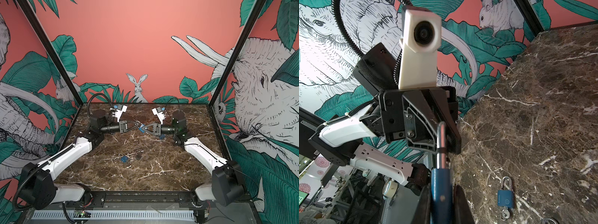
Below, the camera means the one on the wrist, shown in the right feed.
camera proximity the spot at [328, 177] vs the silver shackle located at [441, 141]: the silver shackle located at [441, 141]
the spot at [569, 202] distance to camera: 25.8cm
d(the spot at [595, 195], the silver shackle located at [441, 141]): 32.3cm
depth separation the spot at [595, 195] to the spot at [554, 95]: 16.7cm
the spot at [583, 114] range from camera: 32.8cm
